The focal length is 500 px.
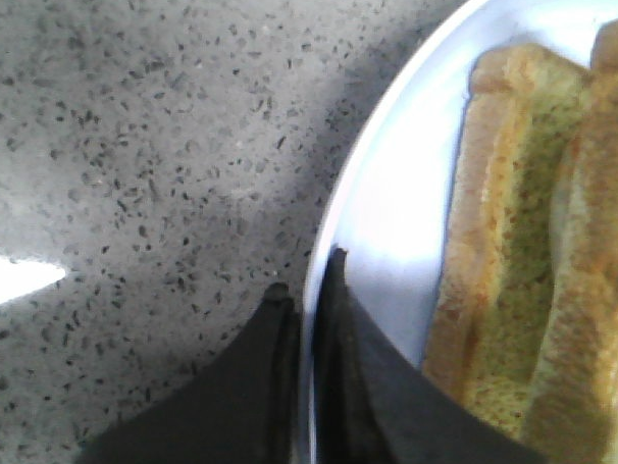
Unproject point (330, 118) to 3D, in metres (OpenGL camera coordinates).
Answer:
(0.006, 0.032, -0.141)

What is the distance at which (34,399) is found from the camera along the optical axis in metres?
0.12

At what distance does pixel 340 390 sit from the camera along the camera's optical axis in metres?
0.08

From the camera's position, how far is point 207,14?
127 mm

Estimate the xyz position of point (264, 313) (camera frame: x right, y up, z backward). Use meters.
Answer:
(-0.009, -0.016, -0.099)

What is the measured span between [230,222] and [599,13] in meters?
0.14

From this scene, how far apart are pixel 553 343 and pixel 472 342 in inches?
1.15

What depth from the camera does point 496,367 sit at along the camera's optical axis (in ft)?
0.46

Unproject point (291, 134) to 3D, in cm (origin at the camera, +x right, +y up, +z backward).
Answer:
(-0.5, 2.7, -13.7)

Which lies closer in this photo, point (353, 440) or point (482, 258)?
point (353, 440)

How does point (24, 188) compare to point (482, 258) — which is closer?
point (24, 188)

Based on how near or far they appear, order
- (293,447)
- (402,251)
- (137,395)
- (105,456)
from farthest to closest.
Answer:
(402,251), (137,395), (293,447), (105,456)

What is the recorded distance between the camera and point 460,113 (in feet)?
0.50

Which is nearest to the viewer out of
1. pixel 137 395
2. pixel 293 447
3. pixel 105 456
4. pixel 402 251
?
pixel 105 456

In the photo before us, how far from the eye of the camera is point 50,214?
0.391 ft

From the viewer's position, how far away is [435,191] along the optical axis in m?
0.15

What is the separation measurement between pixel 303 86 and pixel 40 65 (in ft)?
0.21

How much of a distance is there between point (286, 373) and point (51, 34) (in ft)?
0.31

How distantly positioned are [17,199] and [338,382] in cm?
8.5

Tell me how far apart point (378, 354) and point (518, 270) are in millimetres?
73

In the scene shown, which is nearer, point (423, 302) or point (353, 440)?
point (353, 440)

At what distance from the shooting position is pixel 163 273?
0.423ft

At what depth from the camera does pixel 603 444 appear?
101 millimetres
